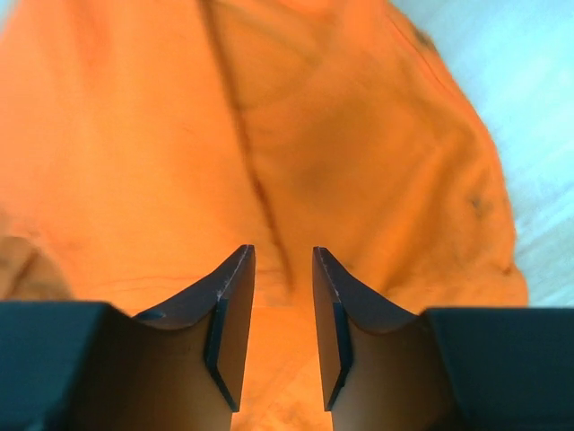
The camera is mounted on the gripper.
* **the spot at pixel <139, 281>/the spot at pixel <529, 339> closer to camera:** The spot at pixel <529, 339>.
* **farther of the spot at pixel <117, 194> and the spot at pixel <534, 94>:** The spot at pixel <117, 194>.
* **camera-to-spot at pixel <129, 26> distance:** 7 inches.
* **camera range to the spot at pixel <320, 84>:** 6 inches.
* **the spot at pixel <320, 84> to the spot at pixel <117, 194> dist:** 6 inches.
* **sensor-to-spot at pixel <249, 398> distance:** 9 inches.
